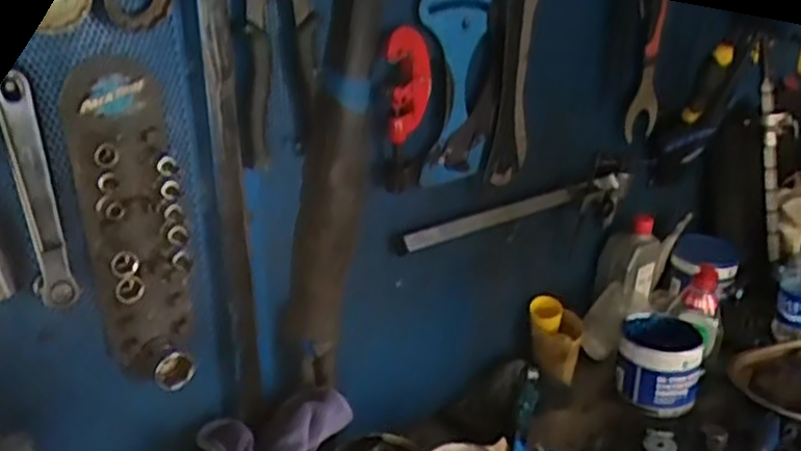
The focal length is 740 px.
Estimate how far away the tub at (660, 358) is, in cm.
94.8
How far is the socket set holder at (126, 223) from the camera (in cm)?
55.7
